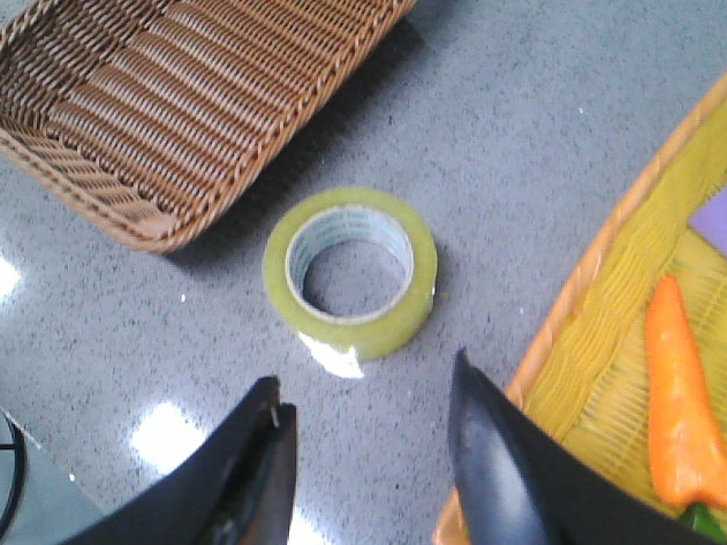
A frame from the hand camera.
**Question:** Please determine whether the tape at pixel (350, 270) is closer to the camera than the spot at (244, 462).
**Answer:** no

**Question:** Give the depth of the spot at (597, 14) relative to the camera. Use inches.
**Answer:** 19.0

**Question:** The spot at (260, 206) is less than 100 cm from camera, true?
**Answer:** yes

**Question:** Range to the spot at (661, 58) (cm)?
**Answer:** 46.2

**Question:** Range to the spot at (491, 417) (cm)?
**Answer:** 9.1

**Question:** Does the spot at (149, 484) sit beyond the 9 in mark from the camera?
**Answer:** yes

